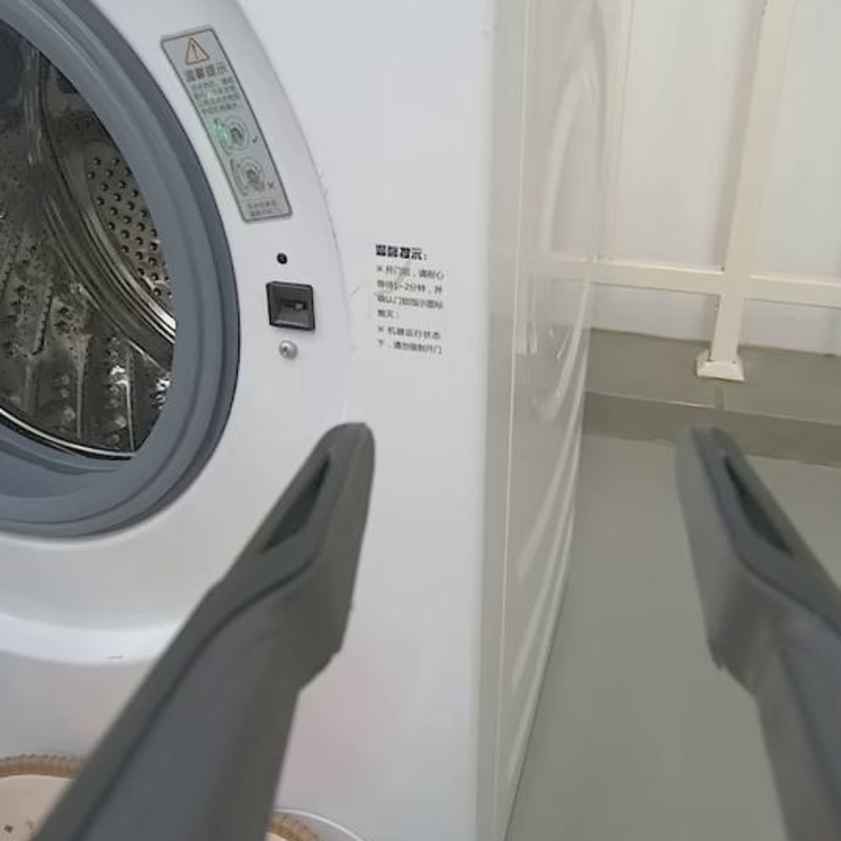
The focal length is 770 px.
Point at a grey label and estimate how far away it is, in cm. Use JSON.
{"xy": [198, 58], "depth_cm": 31.8}
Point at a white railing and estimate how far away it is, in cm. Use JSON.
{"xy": [733, 285], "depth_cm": 110.0}
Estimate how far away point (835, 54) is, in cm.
106.8
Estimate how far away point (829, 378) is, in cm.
120.3
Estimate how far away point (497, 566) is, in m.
0.382
